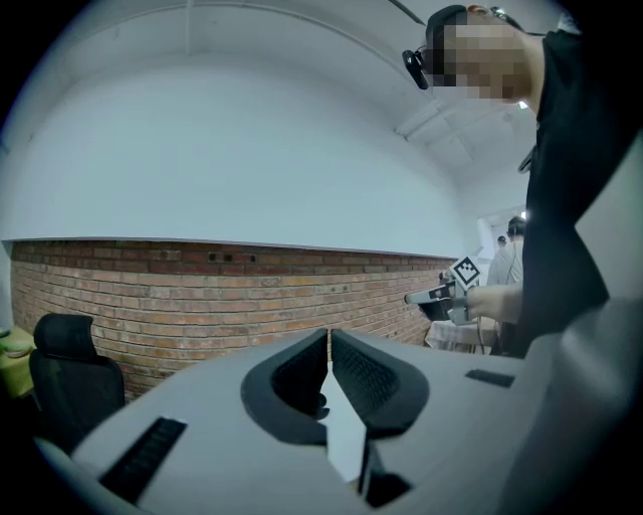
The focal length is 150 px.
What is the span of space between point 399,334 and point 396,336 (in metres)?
0.043

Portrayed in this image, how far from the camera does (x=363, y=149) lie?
3.265 feet

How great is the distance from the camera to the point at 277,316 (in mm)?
727

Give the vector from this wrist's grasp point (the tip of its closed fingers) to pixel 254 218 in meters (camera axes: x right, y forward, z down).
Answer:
(-0.299, 0.489, -0.211)

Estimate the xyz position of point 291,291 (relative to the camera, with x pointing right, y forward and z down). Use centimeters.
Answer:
(-16.7, 77.9, 18.6)

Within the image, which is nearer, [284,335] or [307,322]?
[284,335]

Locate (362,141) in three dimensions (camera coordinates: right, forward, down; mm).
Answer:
(304, 1010, -904)

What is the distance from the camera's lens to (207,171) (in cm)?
51.5

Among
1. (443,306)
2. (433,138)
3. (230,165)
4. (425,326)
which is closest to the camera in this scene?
(443,306)

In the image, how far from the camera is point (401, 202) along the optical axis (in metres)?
1.120

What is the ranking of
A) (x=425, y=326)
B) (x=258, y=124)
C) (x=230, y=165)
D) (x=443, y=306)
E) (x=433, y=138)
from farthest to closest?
1. (x=433, y=138)
2. (x=425, y=326)
3. (x=258, y=124)
4. (x=230, y=165)
5. (x=443, y=306)

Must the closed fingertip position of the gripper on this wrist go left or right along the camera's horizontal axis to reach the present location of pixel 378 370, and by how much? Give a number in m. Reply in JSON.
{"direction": "right", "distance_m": 0.019}

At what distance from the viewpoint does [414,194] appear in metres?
1.258

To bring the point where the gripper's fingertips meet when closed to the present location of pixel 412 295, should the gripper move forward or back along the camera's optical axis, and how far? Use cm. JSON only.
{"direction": "forward", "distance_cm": 23.3}

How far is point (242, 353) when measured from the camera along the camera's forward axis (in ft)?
0.224

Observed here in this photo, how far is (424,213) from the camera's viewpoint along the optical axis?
4.275 ft

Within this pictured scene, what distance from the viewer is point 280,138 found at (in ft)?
2.274

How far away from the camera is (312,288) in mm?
836

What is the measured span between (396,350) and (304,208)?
28.13 inches

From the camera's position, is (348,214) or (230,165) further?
(348,214)

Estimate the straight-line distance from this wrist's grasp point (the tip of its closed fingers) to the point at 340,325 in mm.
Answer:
864

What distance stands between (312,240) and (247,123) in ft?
2.447

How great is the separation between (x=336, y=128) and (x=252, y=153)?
66.8 centimetres

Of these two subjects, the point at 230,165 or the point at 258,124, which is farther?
the point at 258,124

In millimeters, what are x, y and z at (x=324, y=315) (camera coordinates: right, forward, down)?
(2, 843, 344)

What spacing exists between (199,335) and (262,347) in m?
0.780

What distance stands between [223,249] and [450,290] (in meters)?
0.862
